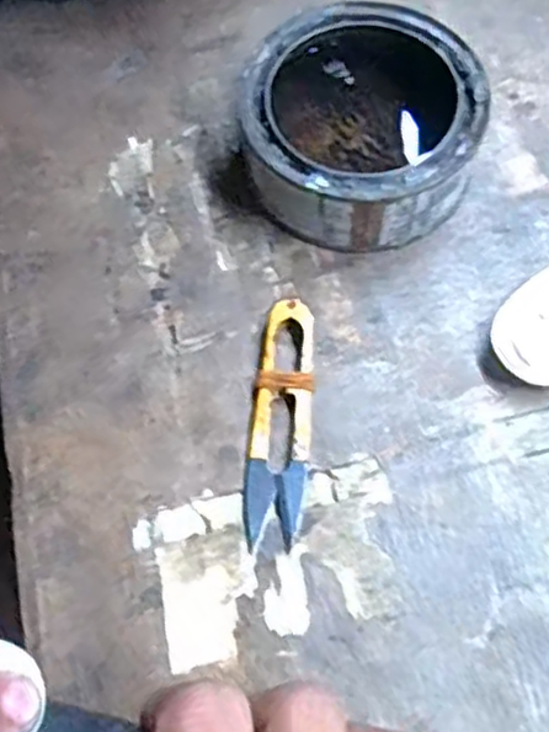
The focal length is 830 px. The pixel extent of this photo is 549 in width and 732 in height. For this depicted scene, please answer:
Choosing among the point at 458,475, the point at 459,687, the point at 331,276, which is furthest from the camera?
the point at 331,276

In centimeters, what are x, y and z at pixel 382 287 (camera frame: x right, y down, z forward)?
(4.7, -3.5, 36.2)

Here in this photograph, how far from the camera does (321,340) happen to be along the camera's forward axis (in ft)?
1.148

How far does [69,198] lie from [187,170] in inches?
2.23

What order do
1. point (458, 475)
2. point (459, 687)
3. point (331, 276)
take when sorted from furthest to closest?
point (331, 276) → point (458, 475) → point (459, 687)

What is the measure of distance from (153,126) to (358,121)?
0.099m

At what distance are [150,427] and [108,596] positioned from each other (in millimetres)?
67

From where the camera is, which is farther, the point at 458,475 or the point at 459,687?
the point at 458,475

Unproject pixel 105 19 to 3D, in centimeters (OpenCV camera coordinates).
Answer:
(-8.9, -18.3, 42.9)

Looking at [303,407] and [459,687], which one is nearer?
[459,687]

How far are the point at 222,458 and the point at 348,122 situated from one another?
0.168 metres

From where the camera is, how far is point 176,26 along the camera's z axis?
422mm

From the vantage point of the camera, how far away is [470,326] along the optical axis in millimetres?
354

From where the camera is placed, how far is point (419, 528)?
1.051 feet

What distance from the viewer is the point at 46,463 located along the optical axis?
332 mm

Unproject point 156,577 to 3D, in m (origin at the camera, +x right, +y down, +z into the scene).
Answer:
(-0.045, 0.080, 0.314)

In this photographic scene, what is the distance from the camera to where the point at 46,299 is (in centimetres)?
36.1

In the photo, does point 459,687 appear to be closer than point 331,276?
Yes

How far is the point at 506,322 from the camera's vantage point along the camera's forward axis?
33.6 centimetres

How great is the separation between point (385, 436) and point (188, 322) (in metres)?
0.097

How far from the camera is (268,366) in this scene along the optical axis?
33.9 centimetres

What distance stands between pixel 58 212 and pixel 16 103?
73mm

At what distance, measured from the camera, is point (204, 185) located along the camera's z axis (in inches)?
15.07
